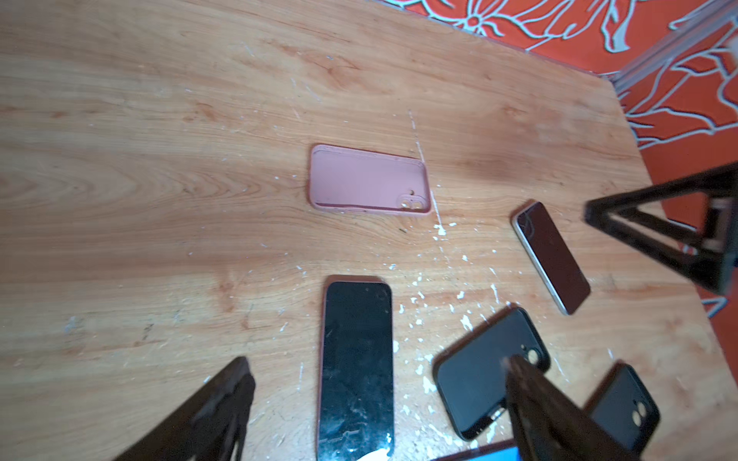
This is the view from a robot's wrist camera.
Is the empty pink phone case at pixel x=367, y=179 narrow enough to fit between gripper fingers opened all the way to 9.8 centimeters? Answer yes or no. yes
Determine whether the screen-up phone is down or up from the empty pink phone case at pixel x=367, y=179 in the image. down
